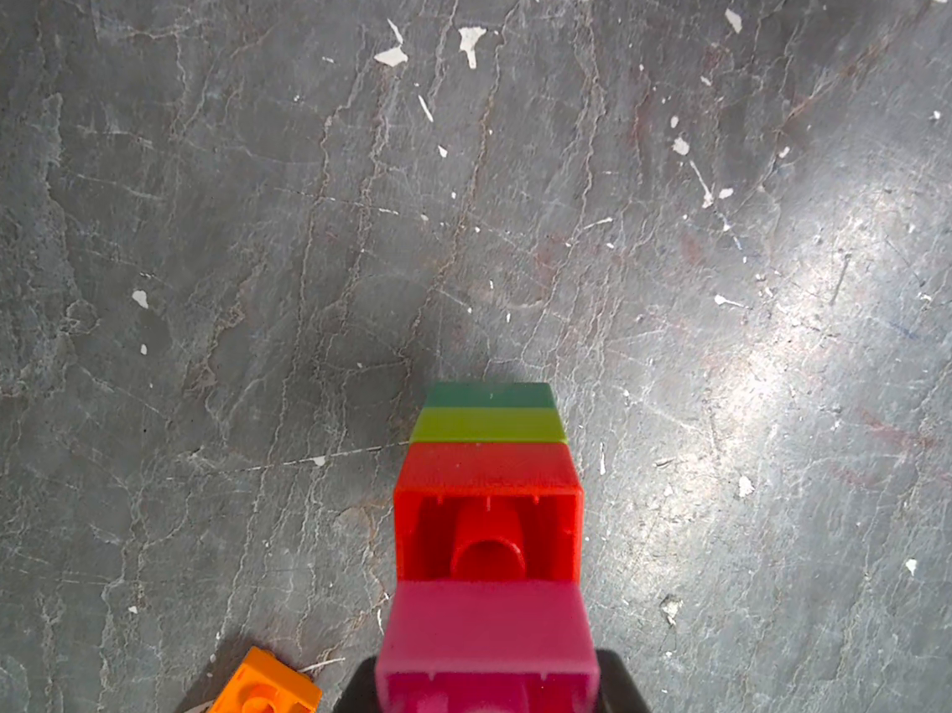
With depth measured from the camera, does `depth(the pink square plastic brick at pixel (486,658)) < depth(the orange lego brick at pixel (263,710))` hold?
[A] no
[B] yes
[B] yes
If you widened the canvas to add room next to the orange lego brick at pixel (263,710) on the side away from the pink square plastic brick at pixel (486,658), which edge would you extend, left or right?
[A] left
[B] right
[A] left
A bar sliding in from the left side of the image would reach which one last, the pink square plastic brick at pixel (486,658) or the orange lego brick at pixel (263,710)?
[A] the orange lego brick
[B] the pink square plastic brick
[B] the pink square plastic brick
